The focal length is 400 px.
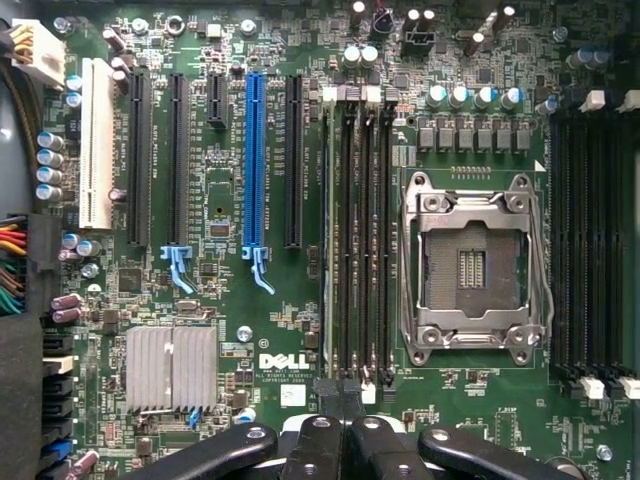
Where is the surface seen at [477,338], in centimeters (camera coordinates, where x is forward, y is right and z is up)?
(20.9, 8.4, -5.0)

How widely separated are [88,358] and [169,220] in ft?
0.287

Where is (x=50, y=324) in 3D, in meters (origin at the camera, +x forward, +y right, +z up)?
(0.209, -0.144, -0.043)

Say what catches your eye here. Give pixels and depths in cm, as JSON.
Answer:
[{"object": "CPU socket", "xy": [469, 265], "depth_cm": 21.3}, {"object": "blue slot strip", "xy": [254, 160], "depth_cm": 20.5}, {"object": "ram", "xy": [330, 240], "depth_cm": 20.5}]

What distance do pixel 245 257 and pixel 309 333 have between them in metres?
0.054

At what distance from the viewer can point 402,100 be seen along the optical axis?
0.215 m

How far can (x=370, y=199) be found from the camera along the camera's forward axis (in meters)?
0.211

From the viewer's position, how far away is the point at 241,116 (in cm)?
21.4

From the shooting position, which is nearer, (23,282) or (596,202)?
(23,282)

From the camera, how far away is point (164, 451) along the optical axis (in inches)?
8.28

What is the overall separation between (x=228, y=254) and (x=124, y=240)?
57 millimetres

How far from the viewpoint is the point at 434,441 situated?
0.292 feet

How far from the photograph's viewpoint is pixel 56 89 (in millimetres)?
211

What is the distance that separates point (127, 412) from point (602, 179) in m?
0.286

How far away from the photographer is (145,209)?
0.681 ft

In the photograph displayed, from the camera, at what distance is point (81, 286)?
8.31 inches

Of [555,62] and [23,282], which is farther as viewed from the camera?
[555,62]
